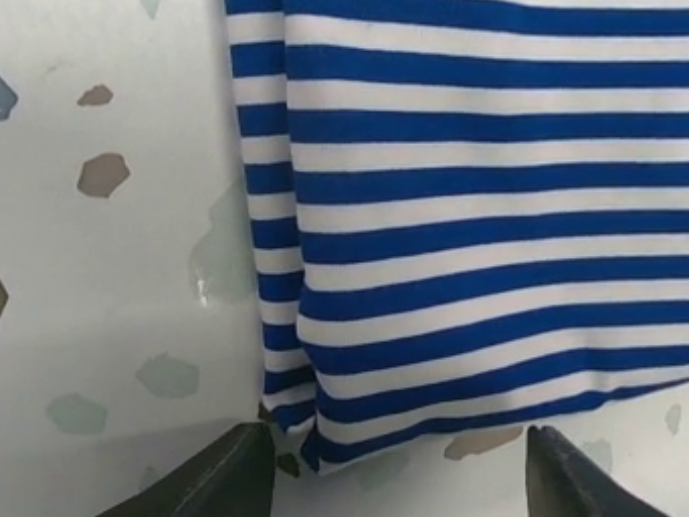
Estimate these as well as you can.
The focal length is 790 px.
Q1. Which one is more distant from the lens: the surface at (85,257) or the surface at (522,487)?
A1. the surface at (522,487)

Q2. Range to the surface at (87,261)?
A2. about 13.7 centimetres

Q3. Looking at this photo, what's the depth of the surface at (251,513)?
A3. about 12.7 centimetres

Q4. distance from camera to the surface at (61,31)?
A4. about 12.9 centimetres

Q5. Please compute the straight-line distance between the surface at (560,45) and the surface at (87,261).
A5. about 9.1 centimetres

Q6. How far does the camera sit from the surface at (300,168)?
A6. about 13.1 centimetres

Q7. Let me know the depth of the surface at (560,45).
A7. about 14.3 centimetres

